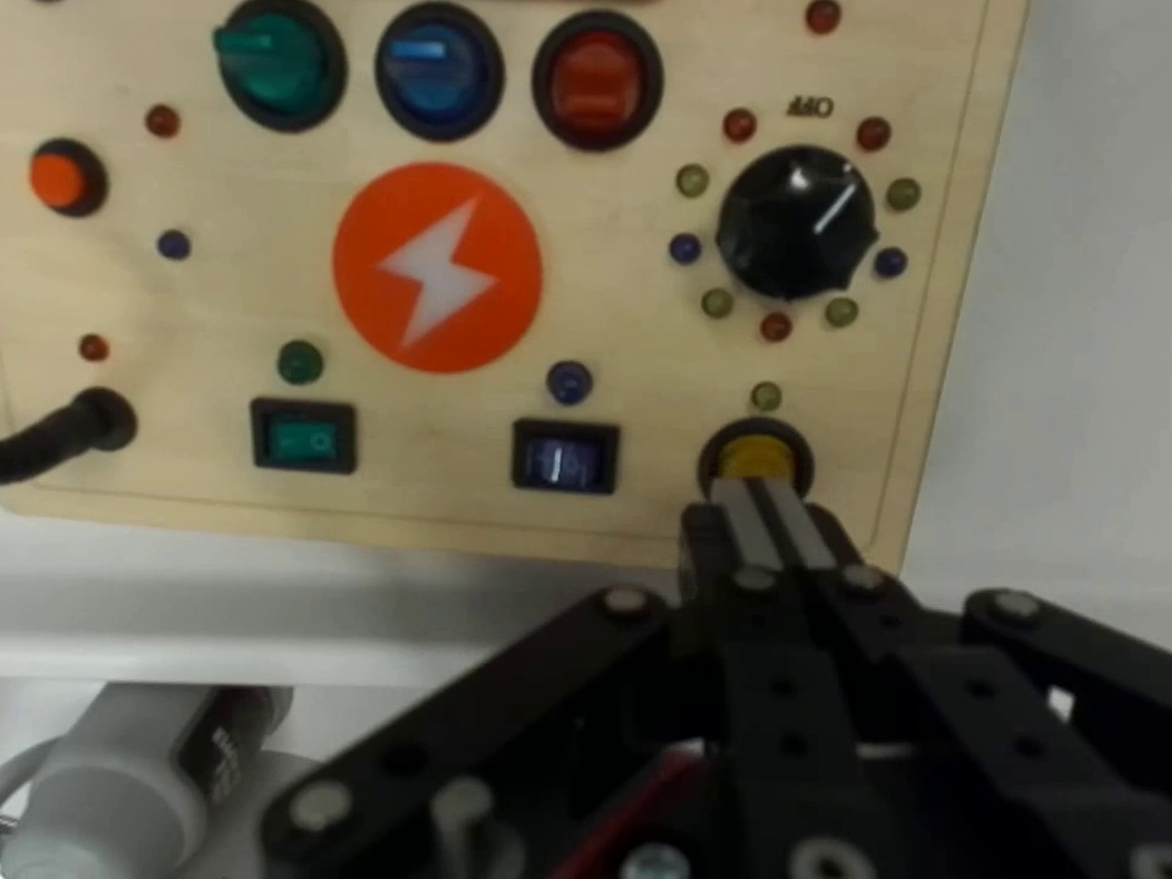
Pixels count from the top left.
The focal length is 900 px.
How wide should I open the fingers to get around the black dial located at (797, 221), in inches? About 1.0 inches across.
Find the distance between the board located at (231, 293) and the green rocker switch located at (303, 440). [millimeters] Close to 31 millimeters.
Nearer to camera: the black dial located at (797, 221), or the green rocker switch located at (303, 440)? The black dial is nearer.
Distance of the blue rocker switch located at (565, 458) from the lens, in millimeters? Its depth is about 173 millimeters.
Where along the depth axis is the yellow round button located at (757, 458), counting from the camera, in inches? Close to 6.6 inches.
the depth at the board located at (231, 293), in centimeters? I'd say 17.1 centimeters.
